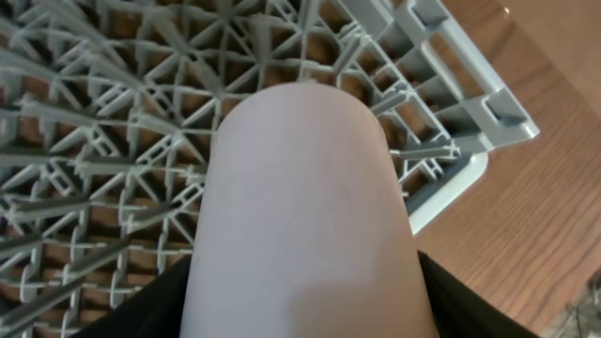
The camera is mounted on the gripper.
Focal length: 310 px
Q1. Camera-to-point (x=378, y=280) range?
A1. Close to 0.066 m.

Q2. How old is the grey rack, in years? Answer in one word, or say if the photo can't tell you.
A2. Unknown

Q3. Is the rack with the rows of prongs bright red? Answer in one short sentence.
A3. No, the rack is grey.

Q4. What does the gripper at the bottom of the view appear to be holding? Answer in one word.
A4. Cup

